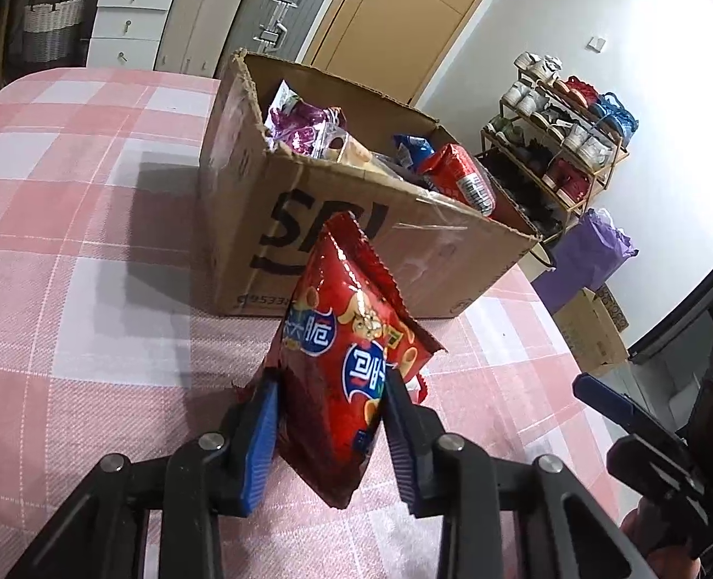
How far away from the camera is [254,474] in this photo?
2.79 inches

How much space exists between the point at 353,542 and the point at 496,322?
0.278 metres

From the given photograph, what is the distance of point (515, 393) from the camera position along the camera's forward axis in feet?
0.943

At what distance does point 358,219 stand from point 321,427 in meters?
0.097

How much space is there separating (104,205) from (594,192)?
226.9 centimetres

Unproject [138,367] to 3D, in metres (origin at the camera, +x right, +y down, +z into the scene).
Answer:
(-0.114, 0.041, 0.148)

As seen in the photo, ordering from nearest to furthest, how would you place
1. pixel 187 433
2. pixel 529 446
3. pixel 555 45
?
pixel 187 433 → pixel 529 446 → pixel 555 45

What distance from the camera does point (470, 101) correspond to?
2.516 metres

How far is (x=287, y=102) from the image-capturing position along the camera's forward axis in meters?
0.238

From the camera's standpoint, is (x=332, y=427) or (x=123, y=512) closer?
(x=123, y=512)

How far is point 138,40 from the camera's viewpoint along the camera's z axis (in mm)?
1077

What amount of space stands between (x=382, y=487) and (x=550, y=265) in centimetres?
148.5

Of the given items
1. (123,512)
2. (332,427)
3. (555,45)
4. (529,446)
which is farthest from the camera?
(555,45)

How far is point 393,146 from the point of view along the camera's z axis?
328mm

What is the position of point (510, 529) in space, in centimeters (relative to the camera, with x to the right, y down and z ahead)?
(11.8, 17.6, 18.3)

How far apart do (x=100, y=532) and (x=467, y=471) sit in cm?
8.3

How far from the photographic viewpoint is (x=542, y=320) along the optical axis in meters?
0.419

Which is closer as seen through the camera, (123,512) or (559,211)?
(123,512)

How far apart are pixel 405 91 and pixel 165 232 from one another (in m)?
3.158

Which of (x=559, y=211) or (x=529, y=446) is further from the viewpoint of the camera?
(x=559, y=211)

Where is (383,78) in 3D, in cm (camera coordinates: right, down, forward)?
(26.7, -185.0, 253.9)

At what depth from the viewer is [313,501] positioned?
14.9 cm

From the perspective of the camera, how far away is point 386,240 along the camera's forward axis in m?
0.179
